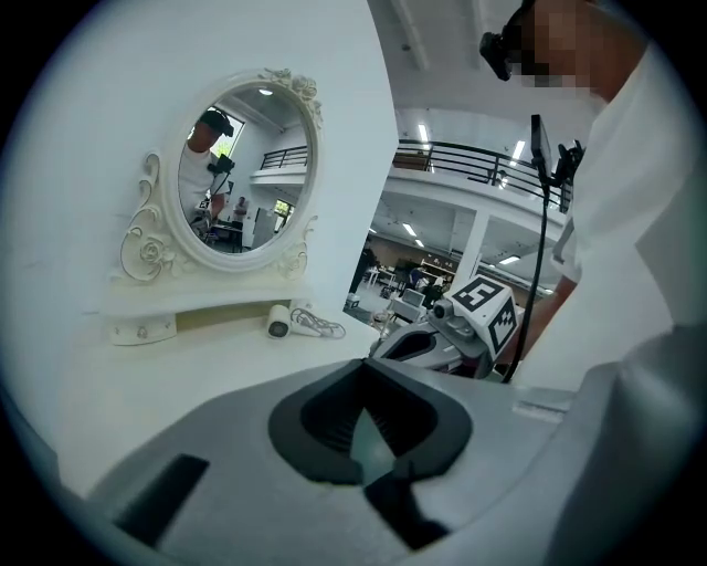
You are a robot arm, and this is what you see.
> Measure the straight-line distance from point (x=330, y=168) to point (x=417, y=174). (in centimeters)
297.6 cm
> Estimate the distance from the camera to point (x=485, y=179). (in centimeters)
244.9 cm
> What depth does the camera see point (x=267, y=371) at, in centimeters?
34.7 cm
